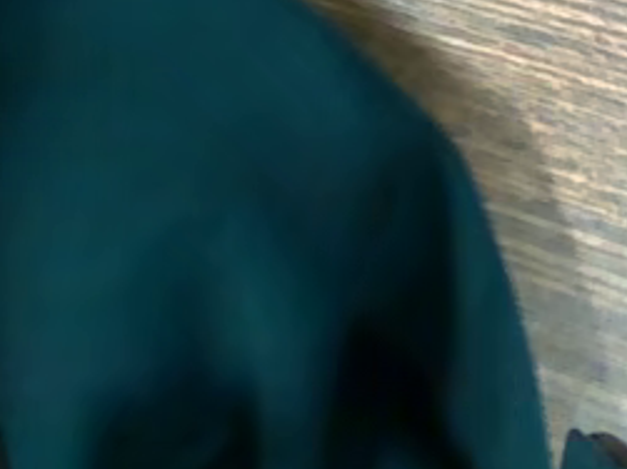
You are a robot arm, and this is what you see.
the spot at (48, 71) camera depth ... 0.127 meters
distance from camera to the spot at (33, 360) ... 0.140 meters
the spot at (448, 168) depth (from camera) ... 0.125 meters
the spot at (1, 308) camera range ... 0.139 meters
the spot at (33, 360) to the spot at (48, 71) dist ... 0.050 meters
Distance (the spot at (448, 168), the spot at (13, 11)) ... 0.072 meters
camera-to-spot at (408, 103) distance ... 0.123 meters
